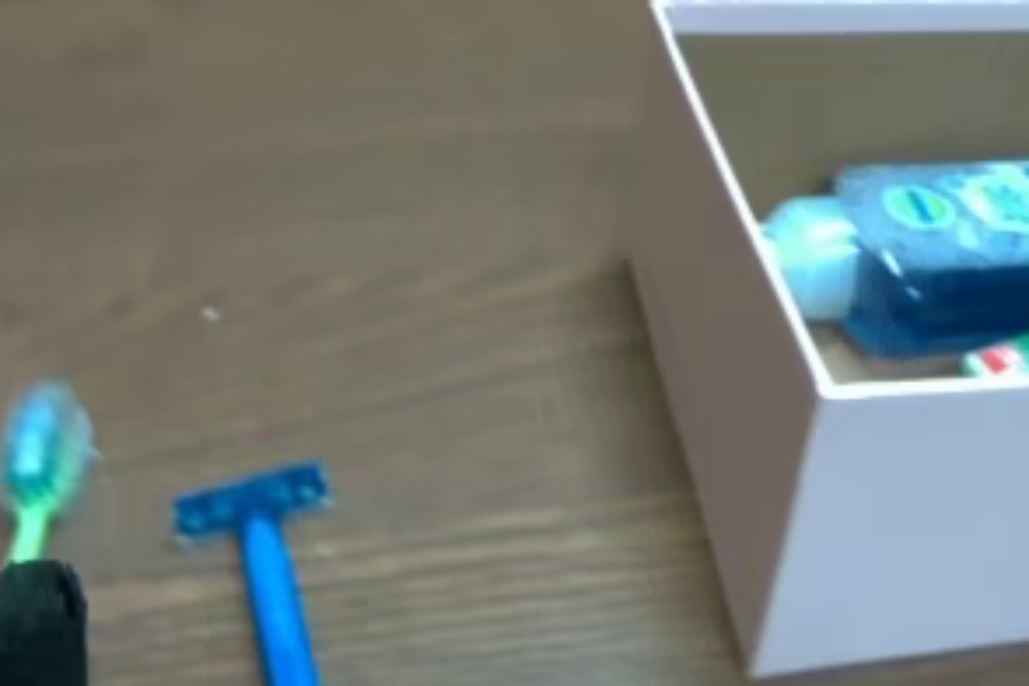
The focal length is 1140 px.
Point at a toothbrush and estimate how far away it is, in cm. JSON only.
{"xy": [43, 456], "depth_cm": 30.6}
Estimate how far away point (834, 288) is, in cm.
38.2
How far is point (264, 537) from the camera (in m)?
0.297
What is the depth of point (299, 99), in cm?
50.4
